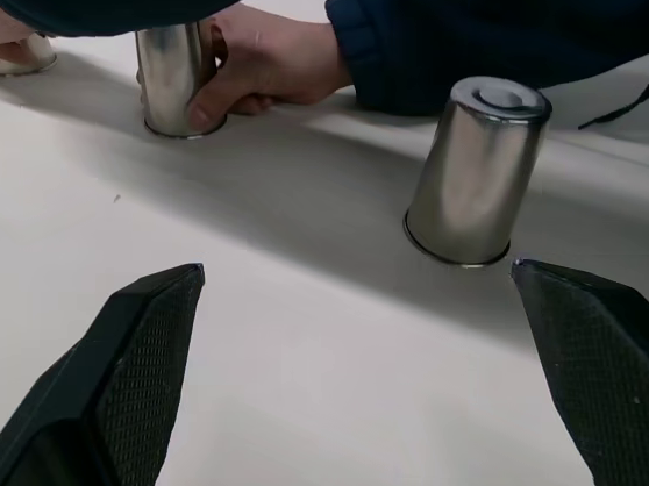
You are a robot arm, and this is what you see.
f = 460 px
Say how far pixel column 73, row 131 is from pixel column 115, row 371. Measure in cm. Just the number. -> 28.9
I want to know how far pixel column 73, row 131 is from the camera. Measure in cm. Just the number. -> 29.8
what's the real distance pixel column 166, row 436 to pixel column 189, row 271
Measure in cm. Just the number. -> 3.2
